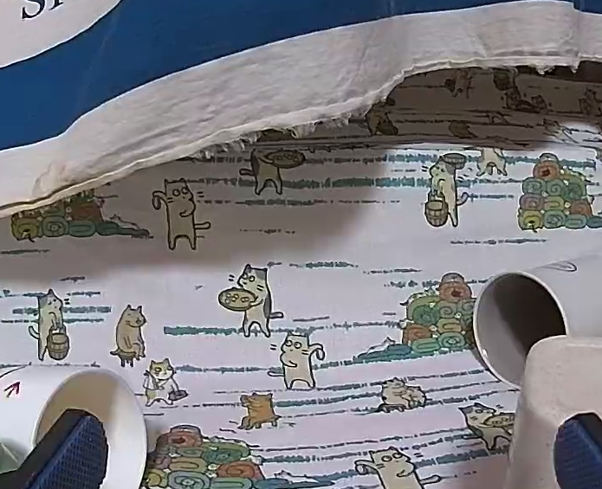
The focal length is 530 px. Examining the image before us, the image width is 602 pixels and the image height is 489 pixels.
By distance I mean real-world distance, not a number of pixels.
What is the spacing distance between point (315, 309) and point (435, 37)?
21.1 centimetres

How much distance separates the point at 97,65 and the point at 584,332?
13.07 inches

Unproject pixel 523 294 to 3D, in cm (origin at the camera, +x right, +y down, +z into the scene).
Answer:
(15.8, 3.5, 35.5)

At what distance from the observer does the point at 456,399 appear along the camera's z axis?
0.32 meters

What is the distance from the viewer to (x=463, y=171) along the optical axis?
383mm

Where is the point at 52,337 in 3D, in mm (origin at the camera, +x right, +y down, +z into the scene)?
(-185, 68, 361)

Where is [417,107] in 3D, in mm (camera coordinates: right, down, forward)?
(116, -137, 512)

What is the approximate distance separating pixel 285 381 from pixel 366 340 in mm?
70

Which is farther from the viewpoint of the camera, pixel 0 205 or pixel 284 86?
pixel 0 205

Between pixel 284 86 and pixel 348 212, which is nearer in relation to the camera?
pixel 284 86

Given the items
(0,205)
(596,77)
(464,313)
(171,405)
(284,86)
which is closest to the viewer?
(284,86)

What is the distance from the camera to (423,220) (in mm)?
386

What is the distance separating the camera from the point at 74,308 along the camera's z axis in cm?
36.5

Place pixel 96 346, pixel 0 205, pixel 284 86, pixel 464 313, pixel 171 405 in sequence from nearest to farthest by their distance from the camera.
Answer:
pixel 284 86 → pixel 0 205 → pixel 171 405 → pixel 96 346 → pixel 464 313

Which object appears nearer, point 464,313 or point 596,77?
point 464,313

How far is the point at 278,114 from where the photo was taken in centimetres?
27.2

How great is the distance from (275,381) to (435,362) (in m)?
0.12

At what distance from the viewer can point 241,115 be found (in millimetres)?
271

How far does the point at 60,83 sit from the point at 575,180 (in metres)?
0.39

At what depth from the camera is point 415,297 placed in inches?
15.55

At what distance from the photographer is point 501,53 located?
321 millimetres

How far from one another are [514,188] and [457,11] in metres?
0.14

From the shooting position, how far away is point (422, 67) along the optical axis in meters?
0.34
